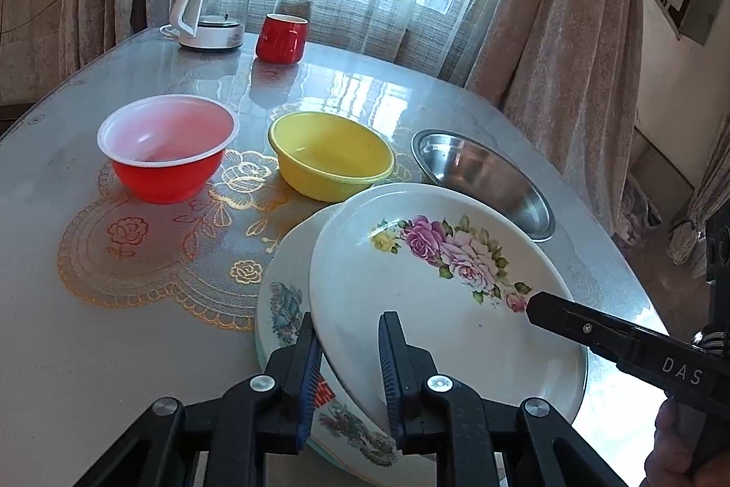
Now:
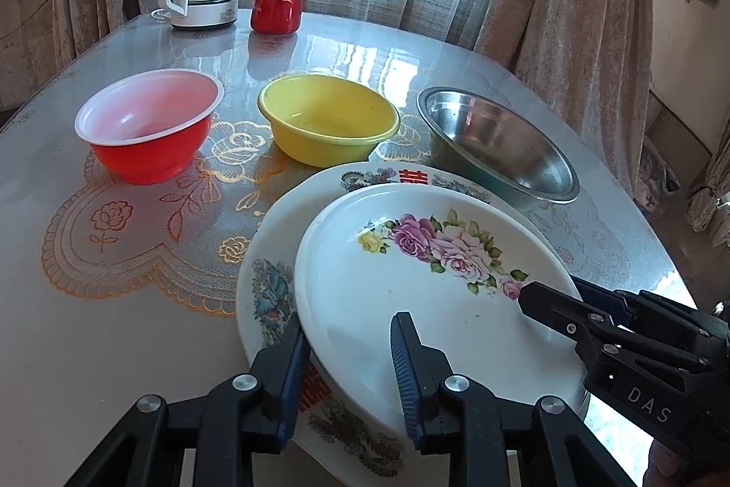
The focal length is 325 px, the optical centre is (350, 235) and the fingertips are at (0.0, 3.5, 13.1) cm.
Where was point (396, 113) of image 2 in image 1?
[391, 154]
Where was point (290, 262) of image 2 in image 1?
[301, 283]
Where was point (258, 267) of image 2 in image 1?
[274, 288]
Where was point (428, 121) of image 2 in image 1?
[419, 162]
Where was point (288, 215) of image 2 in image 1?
[297, 244]
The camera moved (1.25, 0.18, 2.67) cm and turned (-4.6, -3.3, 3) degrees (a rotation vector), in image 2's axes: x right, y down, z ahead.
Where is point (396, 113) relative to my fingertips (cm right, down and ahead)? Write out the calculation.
Same point in image 1: (391, 154)
Lens distortion: small
Without the rotation = (391, 154) rotated by (4.6, 3.3, -3) degrees = (406, 122)
Shift in x = 406 - 396 = 10 px
Pixels from centre = 406 - 350 = 56 px
Depth = (focal length · move right - pixels from centre · move ahead) / shift = (325 · 1.25 - 56 · 2.67) / 10 = (406.25 - 149.52) / 10 = 256.73 / 10 = 25.7 cm
Right of the camera ≈ 3.8 cm
Down from the camera ≈ -10.2 cm
From the fingertips = (right, down, depth) - fingertips = (3.8, -10.2, 25.7) - (0.0, 3.5, 13.1) = (3.8, -13.7, 12.6) cm
Between the fingers? no
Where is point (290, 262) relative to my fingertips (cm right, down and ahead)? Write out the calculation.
Same point in image 1: (301, 283)
Lens distortion: small
Without the rotation = (301, 283) rotated by (4.6, 3.3, -3) degrees = (322, 258)
Shift in x = 322 - 290 = 32 px
Pixels from centre = 322 - 350 = -28 px
Depth = (focal length · move right - pixels from centre · move ahead) / shift = (325 · 1.25 - (-28) · 2.67) / 32 = (406.25 - (-74.76)) / 32 = 481.01 / 32 = 15.0 cm
Right of the camera = (x - centre x) · depth / focal length = (290 - 350) · 15.0 / 325 = -2.8 cm
Down from the camera = (y - centre y) · depth / focal length = (262 - 235) · 15.0 / 325 = 1.2 cm
From the fingertips = (right, down, depth) - fingertips = (-2.8, 1.2, 15.0) - (0.0, 3.5, 13.1) = (-2.8, -2.3, 1.9) cm
Between the fingers? no
